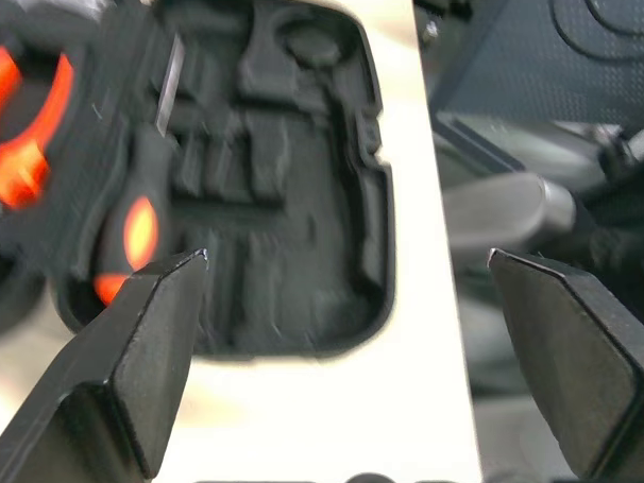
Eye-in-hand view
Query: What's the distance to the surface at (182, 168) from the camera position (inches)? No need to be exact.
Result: Roughly 8 in.
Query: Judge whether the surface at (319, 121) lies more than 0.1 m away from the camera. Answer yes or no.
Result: Yes.
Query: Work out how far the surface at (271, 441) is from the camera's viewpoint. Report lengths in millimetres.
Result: Looks like 166 mm.
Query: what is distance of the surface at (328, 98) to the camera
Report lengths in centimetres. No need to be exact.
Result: It's roughly 25 cm from the lens.
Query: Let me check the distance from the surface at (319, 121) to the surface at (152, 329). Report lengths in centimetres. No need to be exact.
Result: Just about 20 cm.
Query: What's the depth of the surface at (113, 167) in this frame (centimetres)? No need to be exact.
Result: Close to 19 cm.
